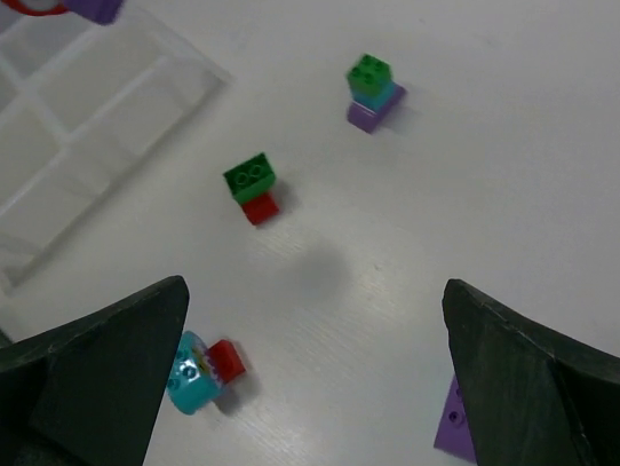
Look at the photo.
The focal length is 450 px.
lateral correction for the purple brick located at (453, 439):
right
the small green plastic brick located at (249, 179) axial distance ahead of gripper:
9in
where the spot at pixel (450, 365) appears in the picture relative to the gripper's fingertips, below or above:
below
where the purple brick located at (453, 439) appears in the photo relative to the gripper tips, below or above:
below
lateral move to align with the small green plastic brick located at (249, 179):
left by 3in
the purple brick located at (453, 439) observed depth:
11in
